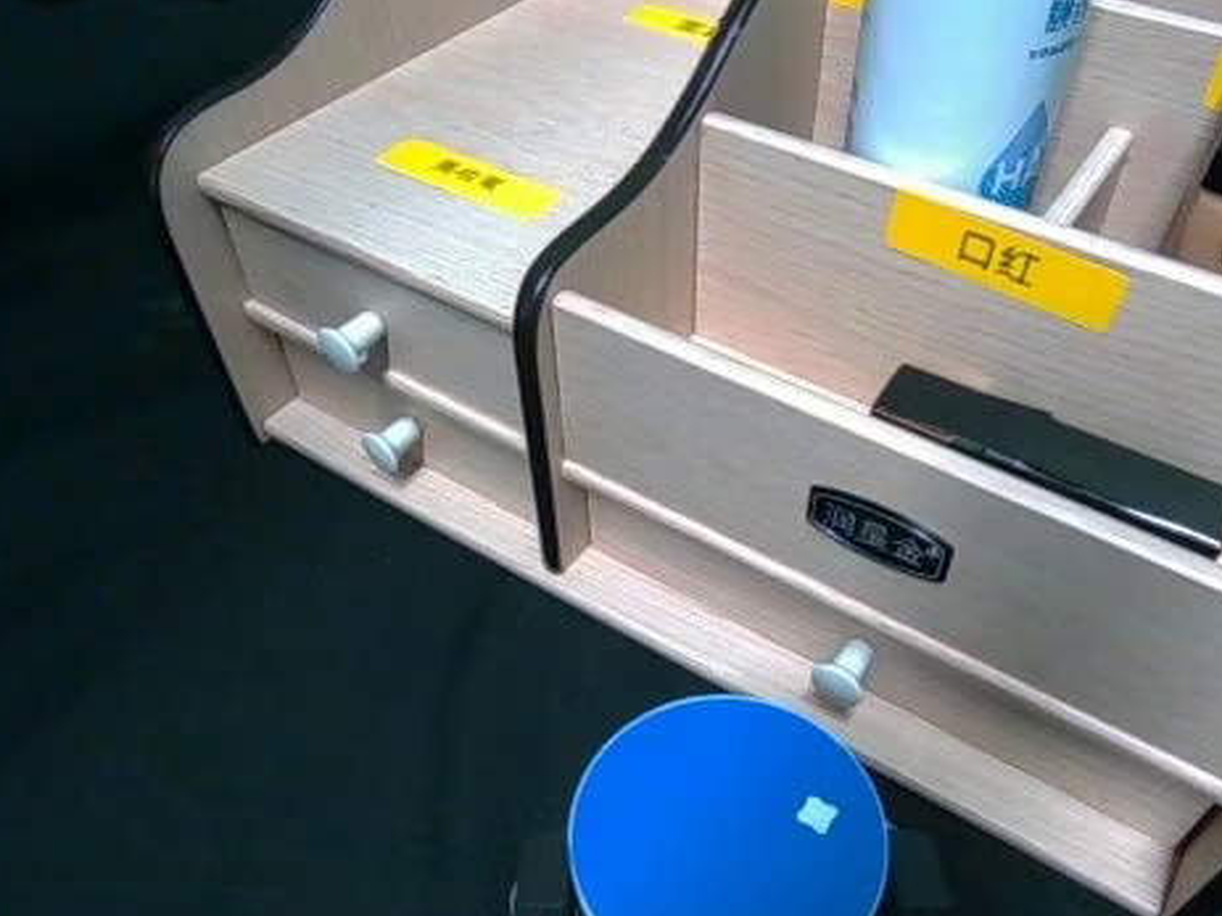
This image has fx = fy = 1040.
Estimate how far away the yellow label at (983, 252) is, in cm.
21.0
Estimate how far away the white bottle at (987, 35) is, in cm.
20.2
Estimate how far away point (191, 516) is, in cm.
28.8
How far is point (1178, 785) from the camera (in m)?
0.205
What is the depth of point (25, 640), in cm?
26.1
